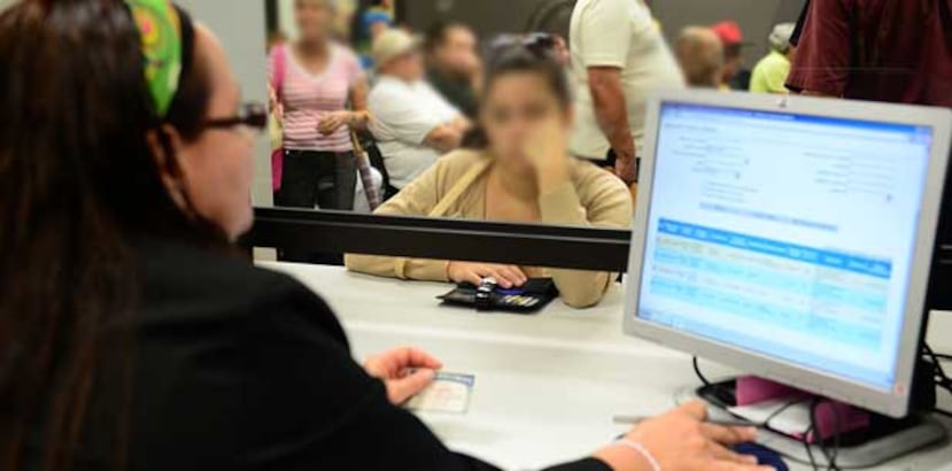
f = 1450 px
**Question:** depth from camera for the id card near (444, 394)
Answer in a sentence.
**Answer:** I'd say 194 cm.

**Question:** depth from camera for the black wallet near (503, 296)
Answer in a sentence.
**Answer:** I'd say 229 cm.

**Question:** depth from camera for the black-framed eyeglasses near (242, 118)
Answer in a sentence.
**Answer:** I'd say 158 cm.

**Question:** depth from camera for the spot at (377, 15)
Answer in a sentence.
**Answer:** I'd say 255 cm.

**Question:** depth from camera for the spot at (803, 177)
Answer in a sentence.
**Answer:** I'd say 179 cm.

